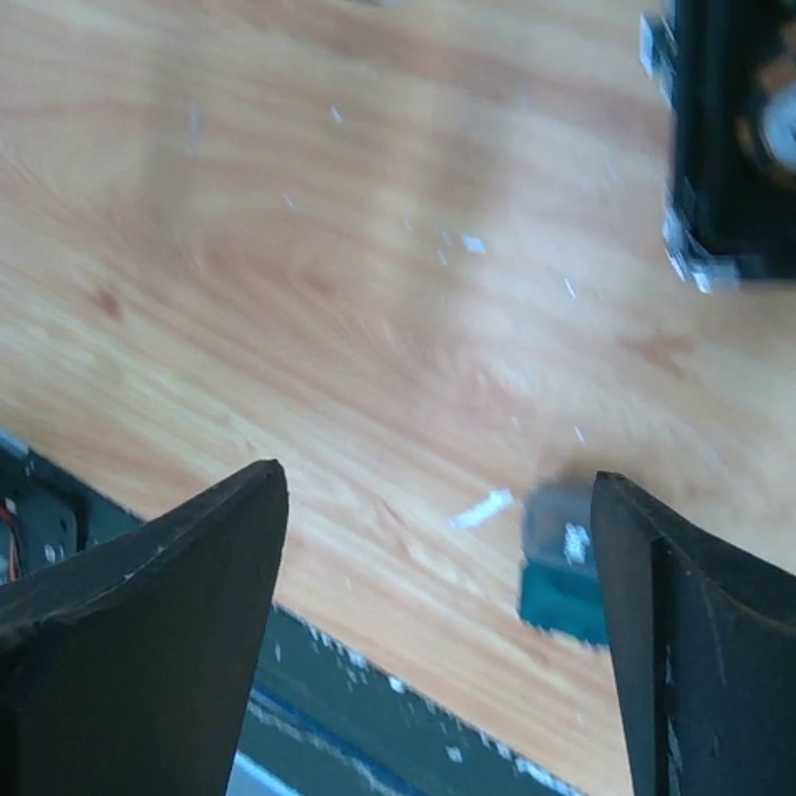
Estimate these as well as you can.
**Question:** Does the hand's line of travel pass the white fleck at (x=498, y=501) at a distance of 2 inches or less? Write 1 for yes and 0 for no.
**Answer:** 0

**Question:** What distance along the pointing axis separates the jaws from the white fleck at (x=498, y=501)? Answer in inches.
**Answer:** Approximately 2.6 inches.

